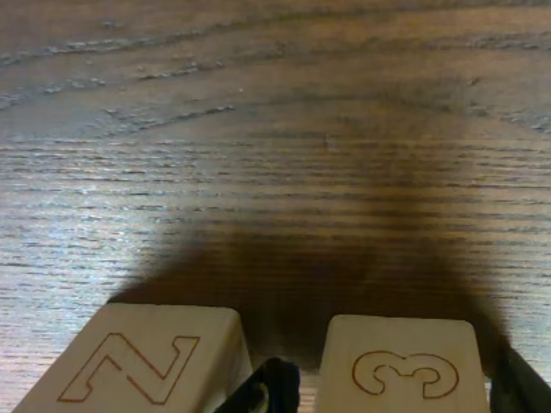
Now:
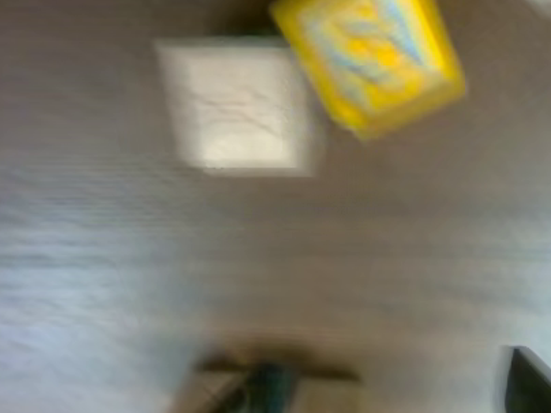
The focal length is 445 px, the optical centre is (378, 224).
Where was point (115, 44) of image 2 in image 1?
out of view
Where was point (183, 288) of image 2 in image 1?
[82, 115]
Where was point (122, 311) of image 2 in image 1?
out of view
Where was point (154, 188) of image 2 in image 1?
out of view
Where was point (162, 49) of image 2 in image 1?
out of view
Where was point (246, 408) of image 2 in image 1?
on the gripper
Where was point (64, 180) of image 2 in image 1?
out of view
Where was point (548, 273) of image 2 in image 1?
out of view
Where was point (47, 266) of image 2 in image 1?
out of view
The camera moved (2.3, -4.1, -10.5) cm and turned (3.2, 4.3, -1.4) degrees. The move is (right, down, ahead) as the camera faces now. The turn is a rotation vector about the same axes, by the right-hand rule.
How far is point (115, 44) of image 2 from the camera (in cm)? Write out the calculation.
Same point in image 1: out of view, so can't triangulate
Depth ≈ 13.3 cm
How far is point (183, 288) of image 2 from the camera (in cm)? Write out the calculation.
Same point in image 1: (82, 115)
Lens distortion: small
With the camera's turn undone = (82, 115) rotated by (-3.2, -4.3, 1.4) degrees = (38, 128)
Parallax in y = 128 - 288 = -160 px
Pixels from centre = 128 - 224 = -96 px
Depth = (focal length · move down - pixels from centre · move ahead) / parallax = (445 · (-4.1) - (-96) · (-10.5)) / (-160) = (-1824.5 - 1008) / (-160) = -2832.5 / (-160) = 17.7 cm
